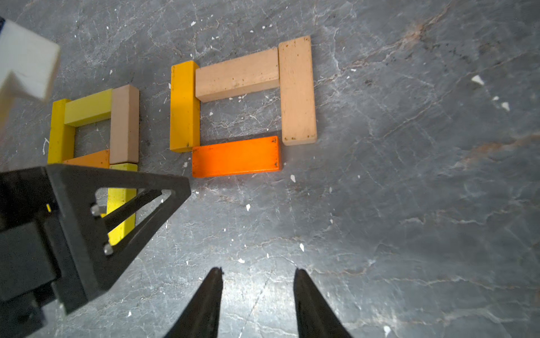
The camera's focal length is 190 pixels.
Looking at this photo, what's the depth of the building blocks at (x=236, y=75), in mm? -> 188 millimetres
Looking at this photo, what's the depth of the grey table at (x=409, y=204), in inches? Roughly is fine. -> 6 inches
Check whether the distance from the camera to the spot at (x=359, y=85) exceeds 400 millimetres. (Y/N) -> N
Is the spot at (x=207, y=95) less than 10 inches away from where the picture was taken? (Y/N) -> Y
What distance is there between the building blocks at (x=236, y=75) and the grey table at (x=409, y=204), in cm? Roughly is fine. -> 18 centimetres
